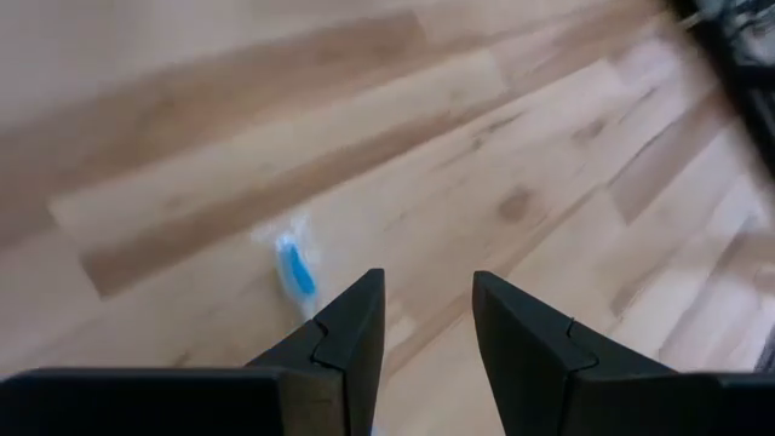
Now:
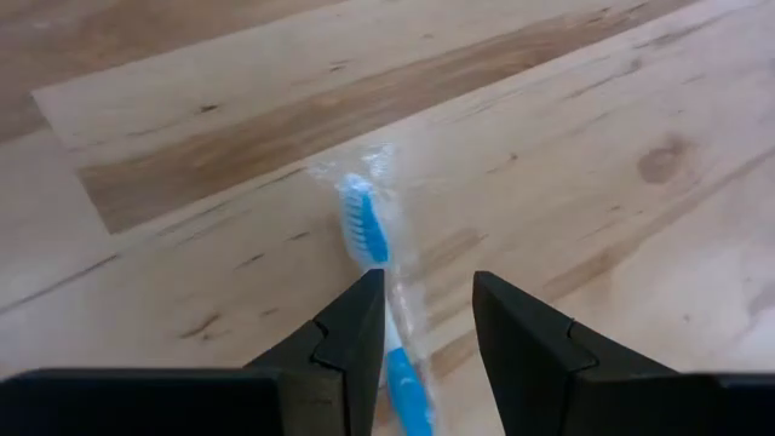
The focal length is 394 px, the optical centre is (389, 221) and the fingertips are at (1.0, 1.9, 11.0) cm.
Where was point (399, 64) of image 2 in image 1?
[308, 159]
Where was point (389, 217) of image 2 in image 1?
[314, 262]
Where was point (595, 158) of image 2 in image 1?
[464, 208]
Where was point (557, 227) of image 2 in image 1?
[446, 261]
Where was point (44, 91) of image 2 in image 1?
[60, 201]
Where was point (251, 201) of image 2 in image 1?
[209, 263]
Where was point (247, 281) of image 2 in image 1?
[210, 325]
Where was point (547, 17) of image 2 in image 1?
[408, 120]
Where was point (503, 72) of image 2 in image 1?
[383, 158]
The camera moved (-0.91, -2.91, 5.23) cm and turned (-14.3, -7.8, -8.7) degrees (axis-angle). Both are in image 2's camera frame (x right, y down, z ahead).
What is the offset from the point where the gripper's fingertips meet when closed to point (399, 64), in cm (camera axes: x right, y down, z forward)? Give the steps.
In image 1: (308, 159)
Lens distortion: small
Without the rotation = (308, 159) rotated by (14.3, 7.8, 8.7) degrees = (377, 46)
Disparity in x = 377 − 399 = -22 px
Pixels from centre = 377 − 389 = -12 px
Depth = (focal length × move right − pixels from centre × move ahead) ÷ disparity = (394 × (-0.91) − (-12) × 5.23) ÷ (-22) = (-358.54 − (-62.76)) ÷ (-22) = -295.78 ÷ (-22) = 13.4 cm
Right of the camera = (x − centre x) × depth ÷ focal length = (399 − 389) × 13.4 ÷ 394 = 0.3 cm
Down from the camera = (y − centre y) × depth ÷ focal length = (64 − 221) × 13.4 ÷ 394 = -5.3 cm
From the fingertips = (right, down, depth) − fingertips = (0.3, -5.3, 13.4) − (1.0, 1.9, 11.0) = (-0.7, -7.2, 2.4) cm
Would closing now pinch that exact spot? no
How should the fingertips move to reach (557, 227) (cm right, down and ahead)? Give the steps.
In image 1: (446, 261)
Lens distortion: small
Without the rotation = (446, 261) rotated by (14.3, 7.8, 8.7) degrees = (503, 175)
Disparity in x = 503 − 557 = -54 px
Pixels from centre = 503 − 389 = 114 px
Depth = (focal length × move right − pixels from centre × move ahead) ÷ disparity = (394 × (-0.91) − 114 × 5.23) ÷ (-54) = (-358.54 − 596.22) ÷ (-54) = -954.76 ÷ (-54) = 17.7 cm
Right of the camera = (x − centre x) × depth ÷ focal length = (557 − 389) × 17.7 ÷ 394 = 7.5 cm
Down from the camera = (y − centre y) × depth ÷ focal length = (227 − 221) × 17.7 ÷ 394 = 0.3 cm
From the fingertips = (right, down, depth) − fingertips = (7.5, 0.3, 17.7) − (1.0, 1.9, 11.0) = (6.5, -1.6, 6.7) cm
Would closing now pinch that exact spot? no
